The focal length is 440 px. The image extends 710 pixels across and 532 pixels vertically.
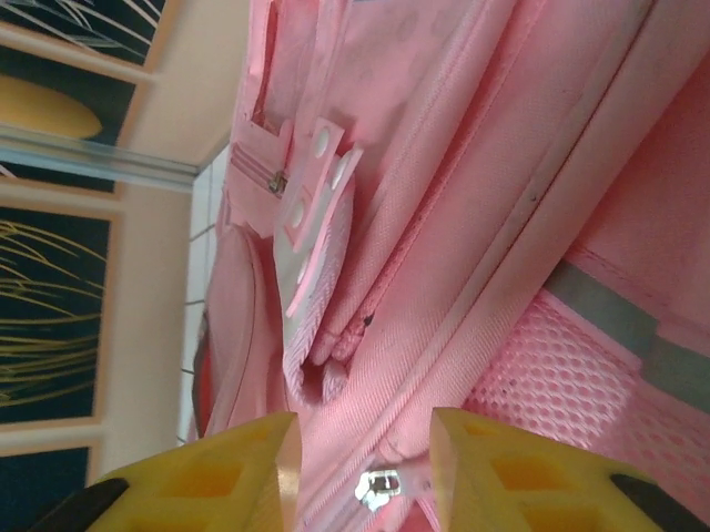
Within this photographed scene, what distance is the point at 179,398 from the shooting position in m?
0.697

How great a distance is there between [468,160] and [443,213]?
0.017 metres

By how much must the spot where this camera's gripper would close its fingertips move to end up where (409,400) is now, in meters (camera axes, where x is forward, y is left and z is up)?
(0.031, -0.013, -0.002)

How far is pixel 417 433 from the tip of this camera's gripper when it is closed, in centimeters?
3.7

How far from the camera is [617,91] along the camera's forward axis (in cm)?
10.1

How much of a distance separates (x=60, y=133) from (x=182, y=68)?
0.290 meters

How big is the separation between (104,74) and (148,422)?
0.506 metres

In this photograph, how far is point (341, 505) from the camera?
0.145 meters

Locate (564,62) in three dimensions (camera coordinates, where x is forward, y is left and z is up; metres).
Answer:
(0.111, -0.054, 0.053)

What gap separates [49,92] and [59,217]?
20.8 cm

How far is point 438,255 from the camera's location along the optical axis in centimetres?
12.3

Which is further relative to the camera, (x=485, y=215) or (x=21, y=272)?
(x=21, y=272)

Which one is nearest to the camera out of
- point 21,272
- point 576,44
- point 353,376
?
point 576,44

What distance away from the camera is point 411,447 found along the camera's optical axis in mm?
127

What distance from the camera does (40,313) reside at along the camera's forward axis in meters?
0.636

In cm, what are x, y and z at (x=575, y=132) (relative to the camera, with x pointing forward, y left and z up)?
(10.7, -5.4, 3.4)

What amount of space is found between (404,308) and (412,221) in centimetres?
2.7

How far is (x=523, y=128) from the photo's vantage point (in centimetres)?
11.6

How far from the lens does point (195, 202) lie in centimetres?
68.5

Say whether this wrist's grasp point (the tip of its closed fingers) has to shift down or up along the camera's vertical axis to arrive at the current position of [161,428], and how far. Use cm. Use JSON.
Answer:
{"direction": "down", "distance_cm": 21.8}

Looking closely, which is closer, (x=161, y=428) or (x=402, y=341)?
(x=402, y=341)

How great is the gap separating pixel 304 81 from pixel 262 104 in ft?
0.205

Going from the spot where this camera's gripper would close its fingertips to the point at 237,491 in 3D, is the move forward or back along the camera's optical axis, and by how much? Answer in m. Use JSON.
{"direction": "back", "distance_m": 0.032}

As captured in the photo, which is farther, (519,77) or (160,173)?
(160,173)

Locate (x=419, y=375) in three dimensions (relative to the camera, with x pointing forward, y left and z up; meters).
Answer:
(0.120, -0.018, -0.029)

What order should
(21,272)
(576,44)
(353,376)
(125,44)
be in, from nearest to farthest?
1. (576,44)
2. (353,376)
3. (125,44)
4. (21,272)

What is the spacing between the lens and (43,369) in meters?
0.630
